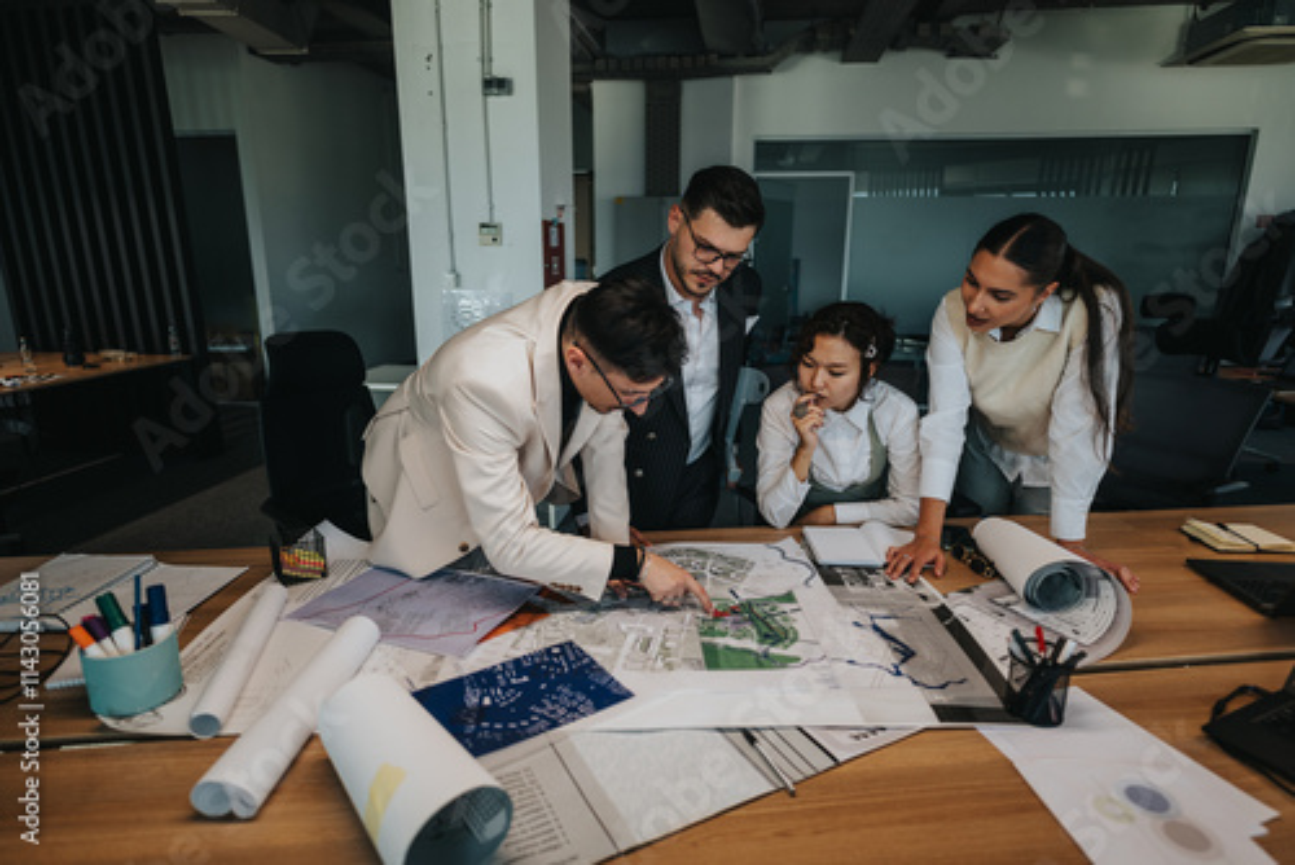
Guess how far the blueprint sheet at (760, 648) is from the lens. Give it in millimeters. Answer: 1170 millimeters
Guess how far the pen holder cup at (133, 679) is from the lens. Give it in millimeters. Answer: 1015 millimeters
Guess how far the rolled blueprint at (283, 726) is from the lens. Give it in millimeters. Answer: 951 millimeters
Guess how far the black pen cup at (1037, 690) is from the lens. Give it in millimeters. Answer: 1011 millimeters
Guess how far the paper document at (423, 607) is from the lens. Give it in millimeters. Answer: 1286 millimeters
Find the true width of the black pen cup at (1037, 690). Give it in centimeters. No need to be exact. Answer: 8 centimeters
